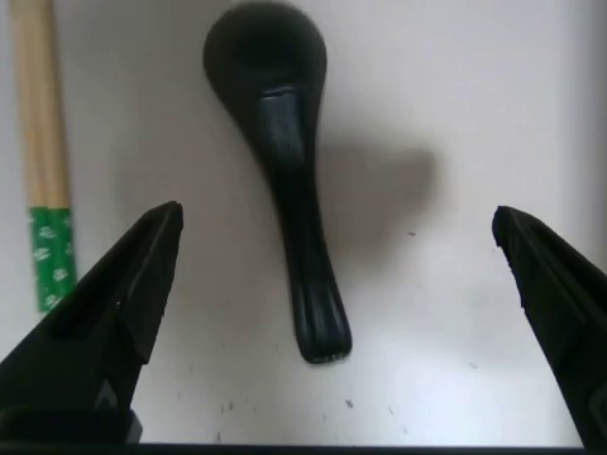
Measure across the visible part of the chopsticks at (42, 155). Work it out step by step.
Actual size ~ 1.7 cm
Opposite edges: (23, 157), (66, 153)
Size in the image = sqrt((66 - 23)**2 + (157 - 153)**2) = 43 px
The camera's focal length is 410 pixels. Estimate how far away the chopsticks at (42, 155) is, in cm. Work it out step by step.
Distance from the camera = focal length * actual size / size in the image = 410 * 1.7 / 43 = 16.2 cm
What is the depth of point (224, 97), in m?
0.17
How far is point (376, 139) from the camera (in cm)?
17.4
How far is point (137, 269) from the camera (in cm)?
9.2
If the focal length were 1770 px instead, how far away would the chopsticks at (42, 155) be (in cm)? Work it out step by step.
Distance from the camera = focal length * actual size / size in the image = 1770 * 1.7 / 43 = 70.0 cm
